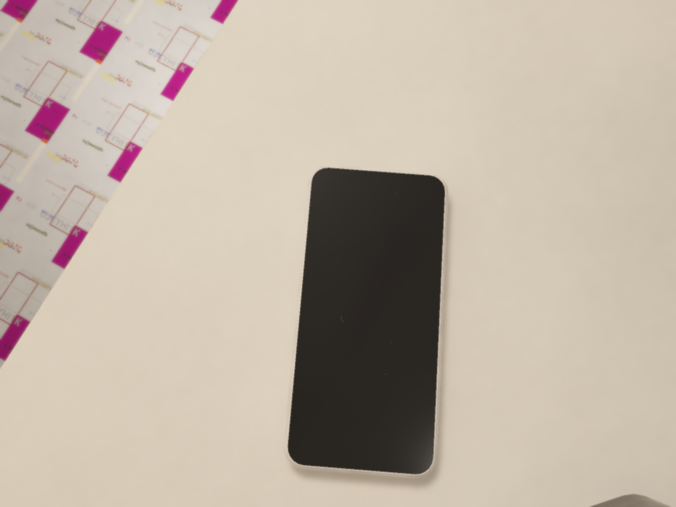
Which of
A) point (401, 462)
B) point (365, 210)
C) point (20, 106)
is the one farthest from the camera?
point (20, 106)

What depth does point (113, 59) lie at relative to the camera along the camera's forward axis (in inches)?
40.66

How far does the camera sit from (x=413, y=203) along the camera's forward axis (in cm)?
28.4

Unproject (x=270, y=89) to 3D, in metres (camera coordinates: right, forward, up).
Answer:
(-0.036, 0.305, 0.086)

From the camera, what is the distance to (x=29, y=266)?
960 millimetres

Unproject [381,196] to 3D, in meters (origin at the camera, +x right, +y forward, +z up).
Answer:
(0.021, 0.285, 0.028)

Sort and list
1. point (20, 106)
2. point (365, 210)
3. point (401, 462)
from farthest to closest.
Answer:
point (20, 106) > point (365, 210) > point (401, 462)

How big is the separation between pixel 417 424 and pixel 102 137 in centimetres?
90.7

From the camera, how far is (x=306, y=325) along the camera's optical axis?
273 mm

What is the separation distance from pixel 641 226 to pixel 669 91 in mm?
76

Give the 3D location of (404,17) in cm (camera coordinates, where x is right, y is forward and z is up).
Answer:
(3.6, 31.3, 12.7)

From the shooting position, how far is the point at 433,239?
281 millimetres

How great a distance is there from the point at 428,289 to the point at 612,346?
0.094 m

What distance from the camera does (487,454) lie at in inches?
10.61

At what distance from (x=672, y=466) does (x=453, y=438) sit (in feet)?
0.333

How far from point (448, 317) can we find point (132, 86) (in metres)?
0.910

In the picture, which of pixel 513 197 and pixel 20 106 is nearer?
pixel 513 197

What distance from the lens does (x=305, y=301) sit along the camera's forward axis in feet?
0.901

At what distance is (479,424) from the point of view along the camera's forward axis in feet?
0.893

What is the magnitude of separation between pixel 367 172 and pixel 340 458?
0.445 ft

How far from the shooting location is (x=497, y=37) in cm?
31.1

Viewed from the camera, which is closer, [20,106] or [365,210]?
[365,210]
